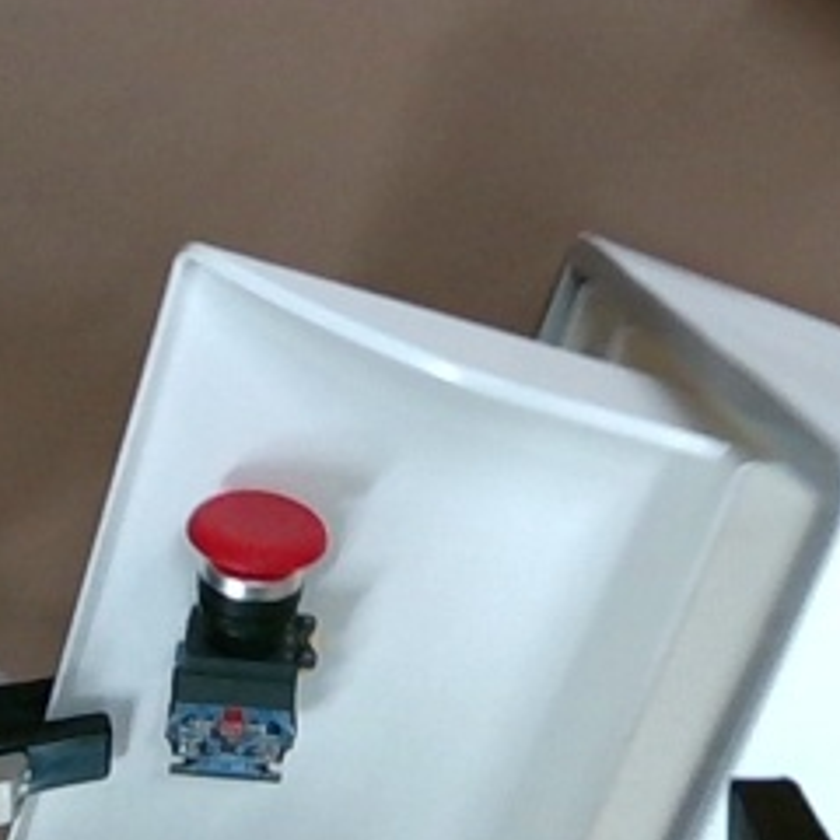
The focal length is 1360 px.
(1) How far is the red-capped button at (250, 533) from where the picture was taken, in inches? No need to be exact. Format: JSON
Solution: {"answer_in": 15}
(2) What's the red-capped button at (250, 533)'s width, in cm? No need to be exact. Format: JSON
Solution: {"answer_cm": 4}
